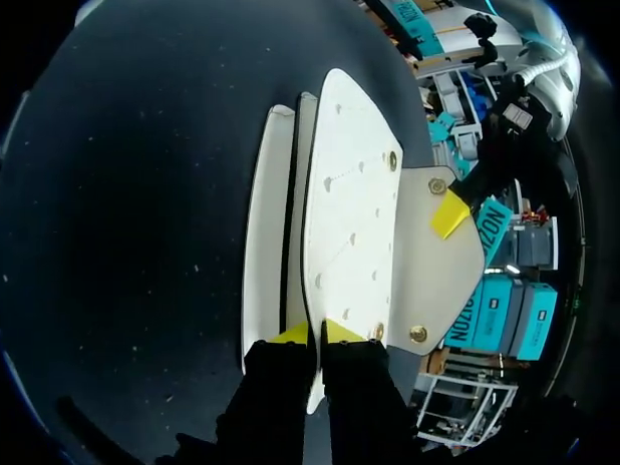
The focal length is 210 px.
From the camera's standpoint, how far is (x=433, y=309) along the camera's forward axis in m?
0.156

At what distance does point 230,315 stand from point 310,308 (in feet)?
0.180

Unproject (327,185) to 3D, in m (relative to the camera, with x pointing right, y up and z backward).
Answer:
(0.009, 0.024, -0.107)

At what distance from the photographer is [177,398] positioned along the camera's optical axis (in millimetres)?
83

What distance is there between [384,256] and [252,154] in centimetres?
12.5

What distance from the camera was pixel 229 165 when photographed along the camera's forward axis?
12.1cm

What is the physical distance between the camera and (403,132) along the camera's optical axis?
0.332 m

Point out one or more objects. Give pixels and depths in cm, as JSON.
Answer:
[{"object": "dotted top panel", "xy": [350, 207], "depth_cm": 12.4}]

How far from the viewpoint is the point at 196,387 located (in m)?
0.094

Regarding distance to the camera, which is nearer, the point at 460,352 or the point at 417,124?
the point at 417,124

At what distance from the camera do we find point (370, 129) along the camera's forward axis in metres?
0.139

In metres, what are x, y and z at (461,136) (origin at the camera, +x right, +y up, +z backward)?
(1.927, 1.260, -2.007)

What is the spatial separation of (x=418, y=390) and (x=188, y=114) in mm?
3759

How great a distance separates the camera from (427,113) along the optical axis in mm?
2043

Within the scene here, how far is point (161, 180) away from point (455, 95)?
348.9 cm

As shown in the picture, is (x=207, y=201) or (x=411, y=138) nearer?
(x=207, y=201)

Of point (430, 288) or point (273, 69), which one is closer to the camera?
point (273, 69)

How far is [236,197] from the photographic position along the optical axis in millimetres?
124
